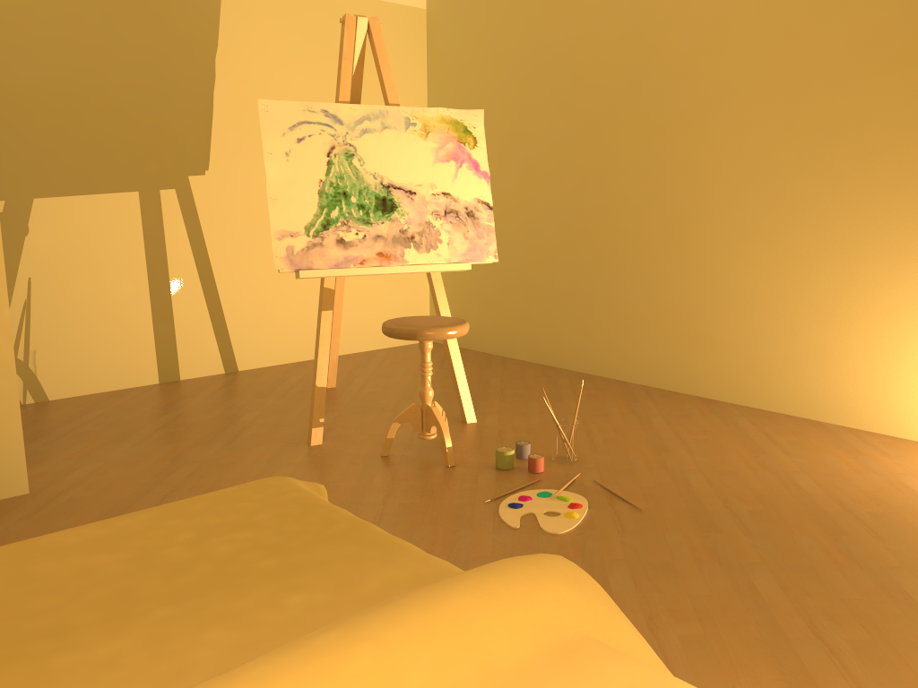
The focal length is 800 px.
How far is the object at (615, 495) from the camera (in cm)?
280.0
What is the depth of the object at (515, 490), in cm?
284.6
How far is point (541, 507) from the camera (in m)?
2.667
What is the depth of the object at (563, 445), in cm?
316.9
